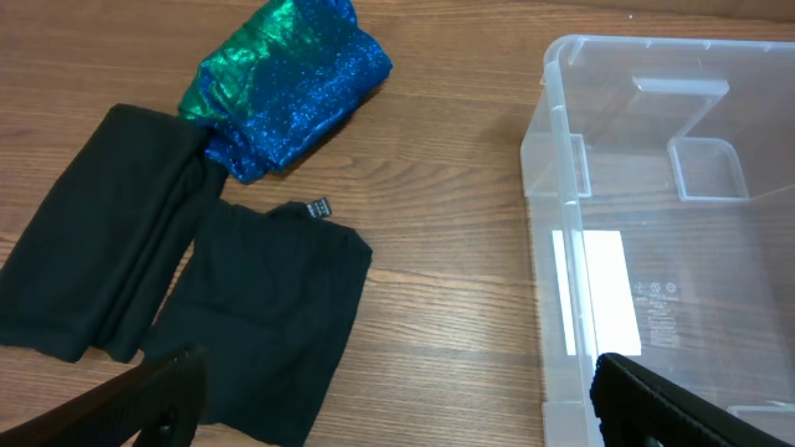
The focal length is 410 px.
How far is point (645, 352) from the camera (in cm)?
38.1
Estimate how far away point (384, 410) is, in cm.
36.2
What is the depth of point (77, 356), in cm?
32.3
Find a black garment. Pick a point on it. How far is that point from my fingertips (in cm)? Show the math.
Where the fingertips would meet: pixel (395, 367), depth ≈ 9.5 cm
Black garment: pixel (87, 273), depth ≈ 34.4 cm
Ahead = object depth - fingertip depth = 34.4 - 9.5 = 24.9 cm
Right of the fingertips ≈ -26.8 cm
Down from the fingertips ≈ 0.9 cm
Straight-line distance = √(ahead² + right² + down²) = √(24.9² + (-26.8)² + 0.9²) = 36.6 cm
